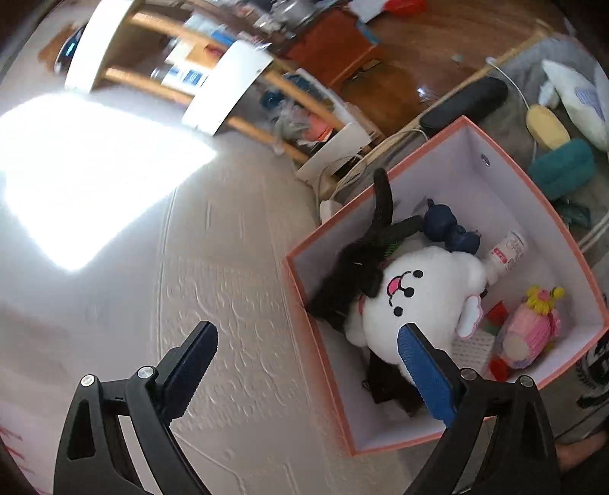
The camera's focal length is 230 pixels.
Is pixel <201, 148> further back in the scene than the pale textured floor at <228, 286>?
yes

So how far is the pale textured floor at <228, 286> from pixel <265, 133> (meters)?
0.304 m

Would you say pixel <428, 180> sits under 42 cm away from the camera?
yes

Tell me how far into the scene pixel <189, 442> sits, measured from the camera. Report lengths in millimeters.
137 mm

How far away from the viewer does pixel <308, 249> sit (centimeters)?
31.1 cm

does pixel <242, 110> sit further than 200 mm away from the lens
yes

